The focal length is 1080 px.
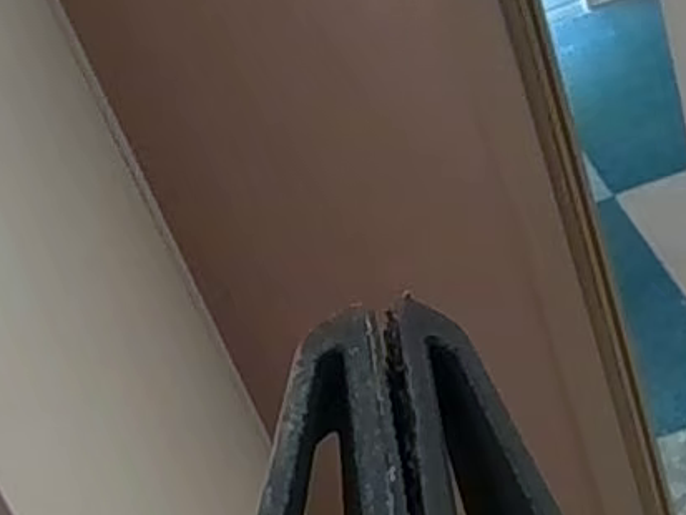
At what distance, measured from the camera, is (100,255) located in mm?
706

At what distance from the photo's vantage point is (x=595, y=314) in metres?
0.952

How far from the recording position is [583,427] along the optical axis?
3.244ft

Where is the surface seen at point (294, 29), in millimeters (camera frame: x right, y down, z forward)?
(-39, -179, 886)

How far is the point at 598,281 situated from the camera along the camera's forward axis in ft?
3.089

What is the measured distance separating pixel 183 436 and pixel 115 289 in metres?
0.108

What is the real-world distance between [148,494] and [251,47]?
40.9 centimetres

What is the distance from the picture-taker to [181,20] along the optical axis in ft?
2.890

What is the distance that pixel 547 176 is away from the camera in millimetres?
911

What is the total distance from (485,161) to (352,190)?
0.369 feet

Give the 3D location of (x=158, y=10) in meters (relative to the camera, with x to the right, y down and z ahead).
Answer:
(-0.147, -0.193, 0.881)

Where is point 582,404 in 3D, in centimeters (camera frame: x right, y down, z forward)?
(21.3, 13.3, 97.4)

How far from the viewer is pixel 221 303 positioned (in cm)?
93.6

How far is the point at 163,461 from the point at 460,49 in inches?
16.85

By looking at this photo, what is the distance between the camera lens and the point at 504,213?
93.8 cm

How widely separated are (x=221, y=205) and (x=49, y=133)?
0.740ft

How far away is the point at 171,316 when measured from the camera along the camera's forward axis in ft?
2.651
